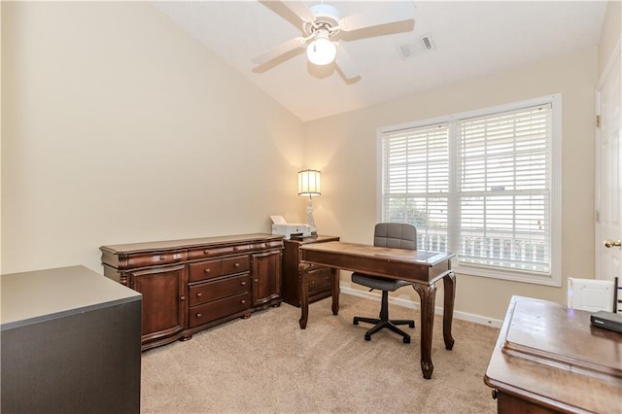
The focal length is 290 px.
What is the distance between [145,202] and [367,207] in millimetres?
2683

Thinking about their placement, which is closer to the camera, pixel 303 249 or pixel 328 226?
pixel 303 249

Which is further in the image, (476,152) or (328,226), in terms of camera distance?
(328,226)

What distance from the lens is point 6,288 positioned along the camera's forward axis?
4.65 ft

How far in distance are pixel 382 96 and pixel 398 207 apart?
1.44 m

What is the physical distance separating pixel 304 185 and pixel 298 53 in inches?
69.1

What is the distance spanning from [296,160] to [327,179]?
0.58 meters

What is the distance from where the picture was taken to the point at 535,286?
111 inches

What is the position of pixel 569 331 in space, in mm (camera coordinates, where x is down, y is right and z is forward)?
(426, 880, 998)

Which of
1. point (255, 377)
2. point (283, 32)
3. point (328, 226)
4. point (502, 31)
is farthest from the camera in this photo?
point (328, 226)

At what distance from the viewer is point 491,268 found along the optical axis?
3.06 meters

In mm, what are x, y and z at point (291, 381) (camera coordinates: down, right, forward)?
(1260, -144, 2111)

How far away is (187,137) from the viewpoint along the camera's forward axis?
10.8 feet

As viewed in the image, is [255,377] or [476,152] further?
[476,152]

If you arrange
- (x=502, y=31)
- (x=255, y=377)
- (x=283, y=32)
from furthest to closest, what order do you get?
1. (x=283, y=32)
2. (x=502, y=31)
3. (x=255, y=377)

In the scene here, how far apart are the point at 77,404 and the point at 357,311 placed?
279 centimetres

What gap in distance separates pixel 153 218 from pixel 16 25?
71.0 inches

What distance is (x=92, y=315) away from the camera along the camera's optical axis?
125 centimetres

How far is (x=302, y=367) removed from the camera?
2285mm

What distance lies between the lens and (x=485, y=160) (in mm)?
3115

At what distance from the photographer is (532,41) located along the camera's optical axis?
8.48 ft

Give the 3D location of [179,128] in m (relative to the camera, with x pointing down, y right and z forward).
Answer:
(-0.86, -1.45, 3.22)

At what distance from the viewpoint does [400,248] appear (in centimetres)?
301
